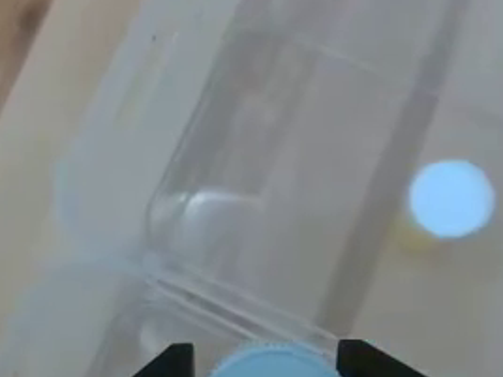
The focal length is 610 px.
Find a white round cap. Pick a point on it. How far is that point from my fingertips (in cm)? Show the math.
Where the fingertips would meet: pixel (264, 369), depth ≈ 11.0 cm
White round cap: pixel (451, 197), depth ≈ 20.2 cm
Ahead = object depth − fingertip depth = 20.2 − 11.0 = 9.2 cm
Right of the fingertips ≈ 7.1 cm
Down from the fingertips ≈ -4.1 cm
Total distance = √(ahead² + right² + down²) = √(9.2² + 7.1² + (-4.1)²) = 12.3 cm
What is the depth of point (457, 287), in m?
0.26
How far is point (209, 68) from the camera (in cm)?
28.8
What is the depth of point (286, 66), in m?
0.28
